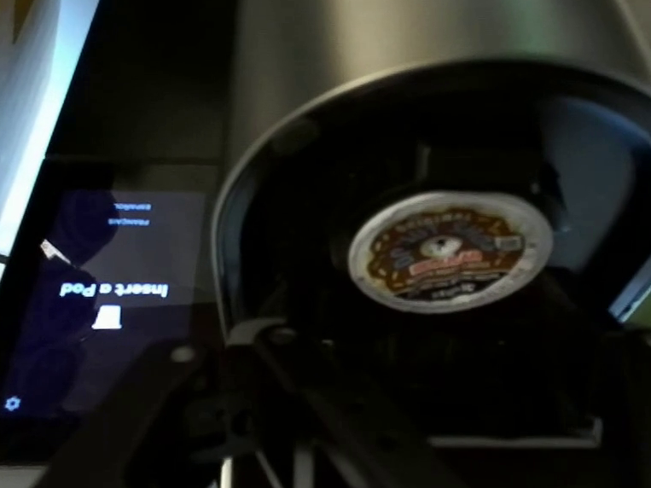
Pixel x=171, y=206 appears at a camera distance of 242mm.
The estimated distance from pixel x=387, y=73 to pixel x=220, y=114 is 172mm.
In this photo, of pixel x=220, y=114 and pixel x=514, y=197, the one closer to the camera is pixel x=514, y=197.
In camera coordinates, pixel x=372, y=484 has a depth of 79mm.
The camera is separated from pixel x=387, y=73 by 115mm.
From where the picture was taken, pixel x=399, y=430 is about 90mm away.
